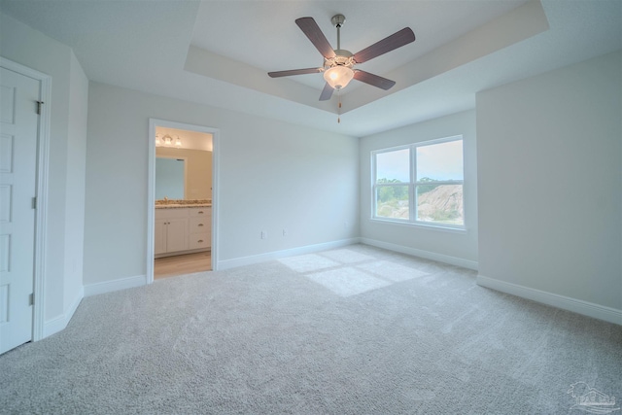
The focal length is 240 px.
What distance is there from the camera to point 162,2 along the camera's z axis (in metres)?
1.70

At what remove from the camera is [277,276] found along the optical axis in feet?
10.9

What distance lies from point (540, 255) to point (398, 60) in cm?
270

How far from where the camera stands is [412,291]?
283cm

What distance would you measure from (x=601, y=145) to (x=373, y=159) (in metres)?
3.36

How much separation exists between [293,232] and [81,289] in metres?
2.89

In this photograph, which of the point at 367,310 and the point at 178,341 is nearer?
the point at 178,341

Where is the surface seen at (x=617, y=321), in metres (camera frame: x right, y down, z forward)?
(2.73, 1.01, 2.12)

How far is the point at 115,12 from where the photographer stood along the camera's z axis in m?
1.75

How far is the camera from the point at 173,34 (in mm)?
2039

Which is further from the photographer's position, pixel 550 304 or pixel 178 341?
pixel 550 304

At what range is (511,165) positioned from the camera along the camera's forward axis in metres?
2.76

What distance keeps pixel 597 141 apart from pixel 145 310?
4.62 meters

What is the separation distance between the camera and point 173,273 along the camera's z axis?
3.51 m

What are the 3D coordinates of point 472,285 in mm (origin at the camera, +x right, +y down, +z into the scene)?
(2050, 985, 3016)

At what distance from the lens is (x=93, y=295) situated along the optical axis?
2.69m

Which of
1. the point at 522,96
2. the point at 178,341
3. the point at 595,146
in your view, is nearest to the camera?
the point at 178,341

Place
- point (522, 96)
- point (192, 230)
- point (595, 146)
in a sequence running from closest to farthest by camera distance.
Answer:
1. point (595, 146)
2. point (522, 96)
3. point (192, 230)

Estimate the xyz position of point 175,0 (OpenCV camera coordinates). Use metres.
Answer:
(-0.96, -1.47, 1.69)

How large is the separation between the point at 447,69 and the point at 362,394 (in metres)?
3.02

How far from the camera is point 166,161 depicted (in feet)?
16.6

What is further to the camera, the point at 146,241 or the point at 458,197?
the point at 458,197

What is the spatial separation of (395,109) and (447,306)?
109 inches
